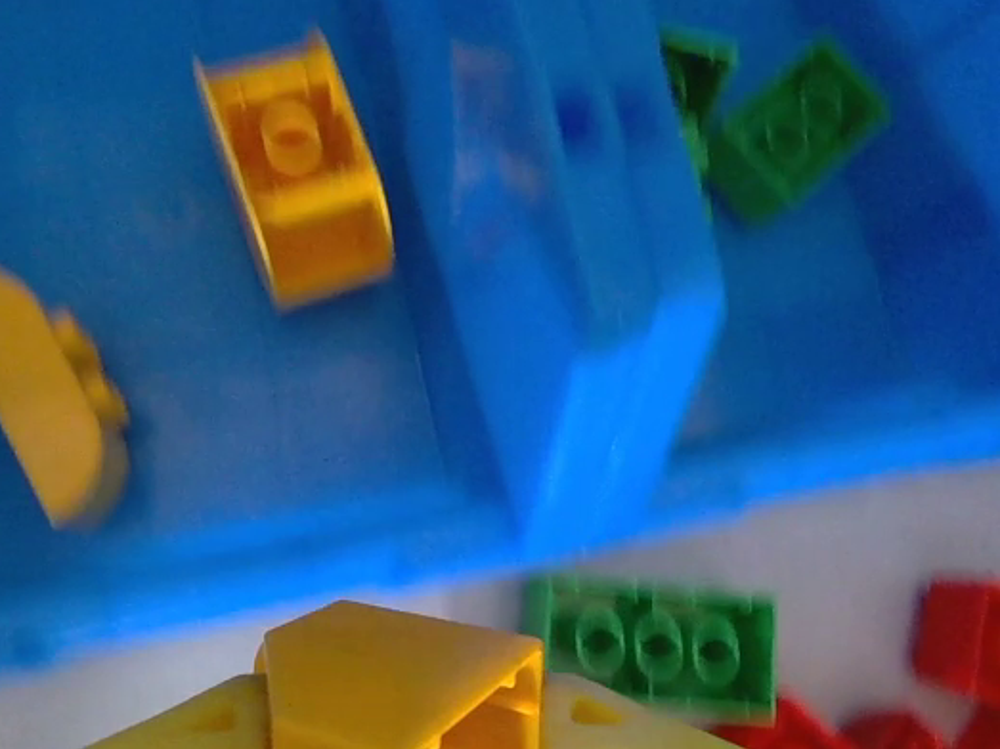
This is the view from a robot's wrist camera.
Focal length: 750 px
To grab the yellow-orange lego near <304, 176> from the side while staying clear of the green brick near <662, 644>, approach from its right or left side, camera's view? Left
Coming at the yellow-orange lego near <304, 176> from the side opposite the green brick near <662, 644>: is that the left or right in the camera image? Left
